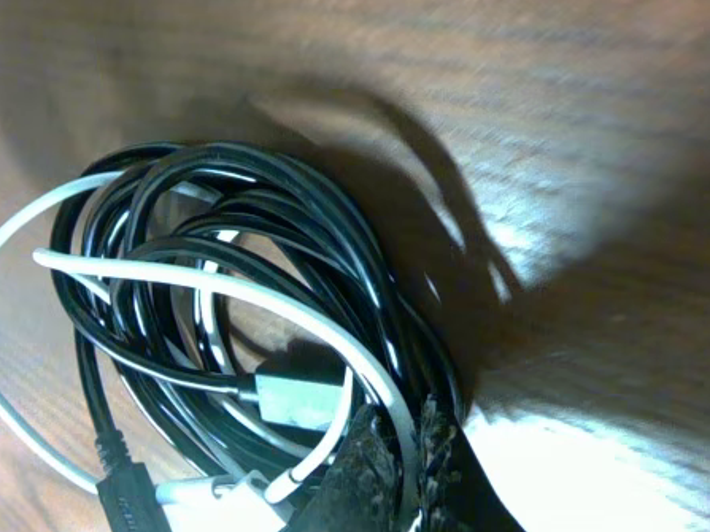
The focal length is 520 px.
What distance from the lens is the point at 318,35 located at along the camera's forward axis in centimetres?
9.8

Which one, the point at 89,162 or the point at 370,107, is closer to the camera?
the point at 370,107

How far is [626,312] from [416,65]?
5.4cm

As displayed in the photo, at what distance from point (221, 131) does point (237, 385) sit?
58 millimetres

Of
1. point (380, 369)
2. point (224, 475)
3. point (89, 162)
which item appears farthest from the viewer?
point (89, 162)

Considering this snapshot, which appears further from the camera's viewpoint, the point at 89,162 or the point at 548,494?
the point at 89,162

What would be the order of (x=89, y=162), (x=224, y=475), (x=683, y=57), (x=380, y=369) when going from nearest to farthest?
(x=683, y=57) < (x=380, y=369) < (x=224, y=475) < (x=89, y=162)

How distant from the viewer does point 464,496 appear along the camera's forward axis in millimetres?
63

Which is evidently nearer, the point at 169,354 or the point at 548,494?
the point at 548,494

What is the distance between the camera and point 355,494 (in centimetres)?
6.5

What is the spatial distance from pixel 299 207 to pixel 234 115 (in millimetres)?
30

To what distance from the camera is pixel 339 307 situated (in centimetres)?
10.1

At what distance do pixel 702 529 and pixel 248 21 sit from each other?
126mm

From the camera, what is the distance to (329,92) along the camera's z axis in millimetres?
100

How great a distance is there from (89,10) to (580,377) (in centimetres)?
14.2

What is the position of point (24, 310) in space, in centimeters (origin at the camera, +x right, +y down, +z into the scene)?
(-12.4, 1.7, 20.2)

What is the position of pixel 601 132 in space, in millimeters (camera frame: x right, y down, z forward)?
(37, -20, 75)

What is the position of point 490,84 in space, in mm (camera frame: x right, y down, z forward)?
(22, -29, 82)

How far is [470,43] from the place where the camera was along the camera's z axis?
0.08 m

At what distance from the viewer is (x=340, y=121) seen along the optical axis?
100mm

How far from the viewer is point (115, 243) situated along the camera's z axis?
0.419ft

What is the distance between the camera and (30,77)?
156 millimetres
